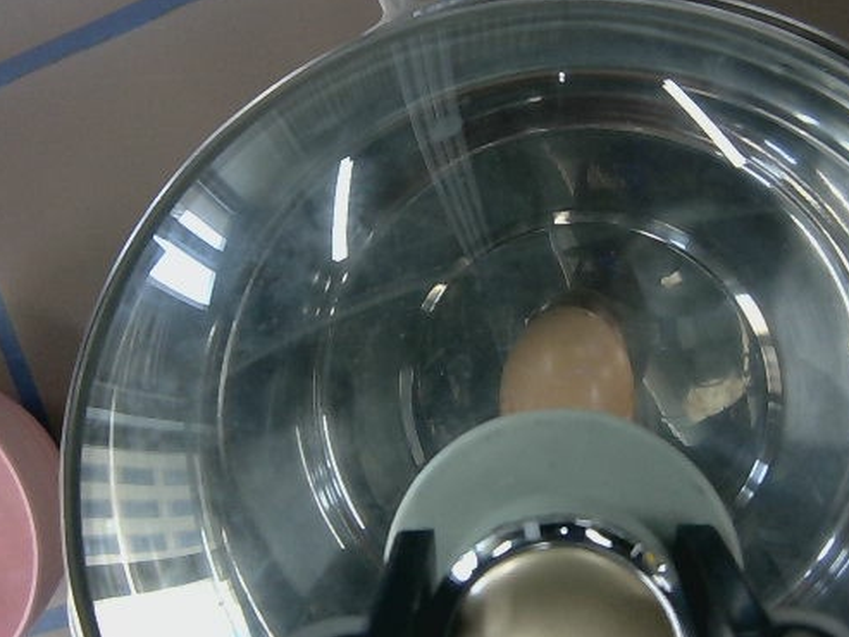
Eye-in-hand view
Compared with the jaws, the lid at (811,269) is off to the right.
Only counting the approach direction, the lid at (811,269) is forward of the fingertip plane by 0.091 m.
